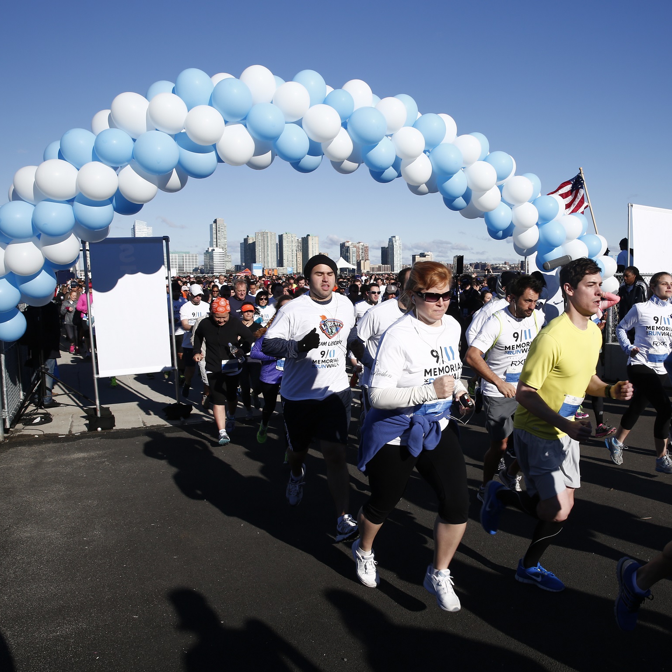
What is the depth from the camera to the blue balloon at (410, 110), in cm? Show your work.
Opposite edges: (400, 93), (411, 126)
Physical size across the line of sight ≈ 38.7 cm
Size in the image = √((411 − 400)² + (126 − 93)²) = 35 px
Focal length ≈ 580 px
Depth = focal length × physical size / size in the image = 580 × 38.7 / 35 = 641.3 cm
